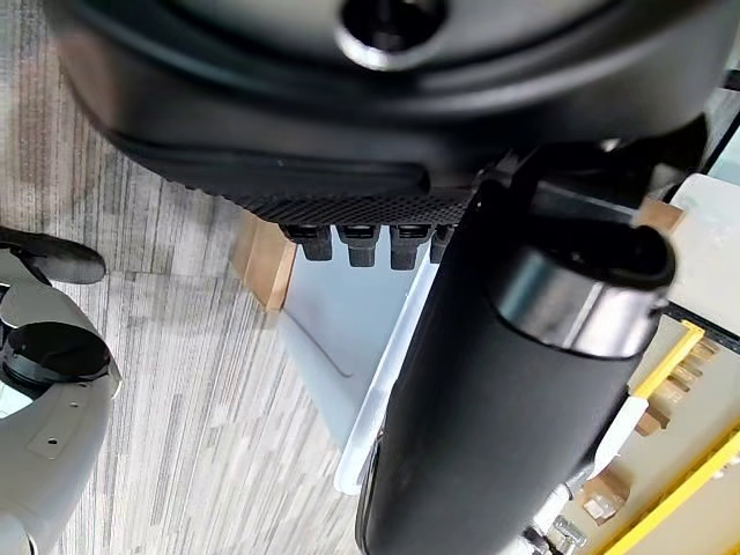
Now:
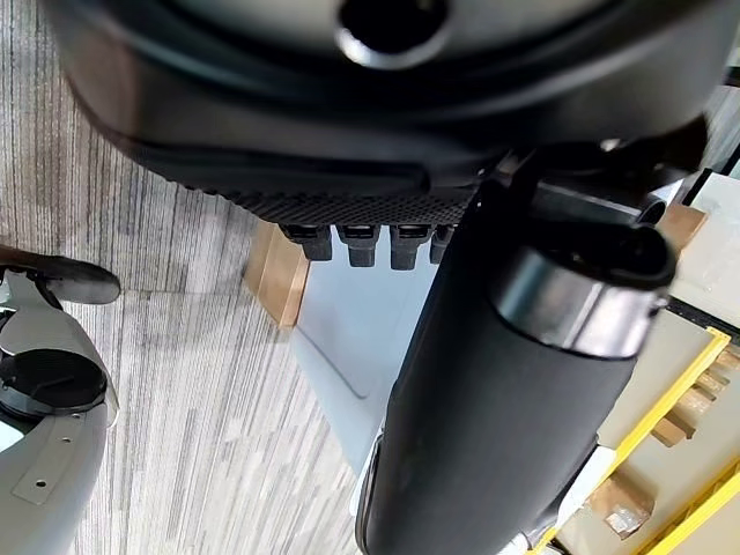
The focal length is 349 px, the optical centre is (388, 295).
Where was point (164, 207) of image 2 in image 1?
[150, 188]
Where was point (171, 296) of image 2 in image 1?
[157, 278]
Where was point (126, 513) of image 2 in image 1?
[111, 498]
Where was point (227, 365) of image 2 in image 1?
[213, 350]
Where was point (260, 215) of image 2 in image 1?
on the gripper
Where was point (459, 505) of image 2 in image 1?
on the gripper
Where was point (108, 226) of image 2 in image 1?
[93, 204]
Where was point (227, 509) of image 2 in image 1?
[212, 495]
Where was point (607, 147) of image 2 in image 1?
on the gripper
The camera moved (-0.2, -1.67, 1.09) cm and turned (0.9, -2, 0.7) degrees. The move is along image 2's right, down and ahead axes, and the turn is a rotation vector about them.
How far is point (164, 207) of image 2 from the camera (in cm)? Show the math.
Match in image 1: (150, 188)
Lens distortion: small
With the camera's turn undone = (150, 188) rotated by (-0.9, 2, -0.7) degrees = (167, 199)
Disparity in y = 199 - 207 = -8 px, too small to triangulate
Depth by eye ≈ 54.2 cm
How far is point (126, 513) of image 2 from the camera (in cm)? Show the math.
Match in image 1: (111, 498)
Lens distortion: small
With the camera's turn undone = (111, 498) rotated by (-0.9, 2, -0.7) degrees = (130, 503)
Disparity in y = 503 - 513 = -10 px
Pixels from centre = 503 - 295 = 208 px
Depth = (focal length × move down - pixels from centre × move ahead) / disparity = (349 × (-1.67) - 208 × 1.09) / (-10) = (-582.83 - 226.72) / (-10) = -809.55 / (-10) = 81.0 cm
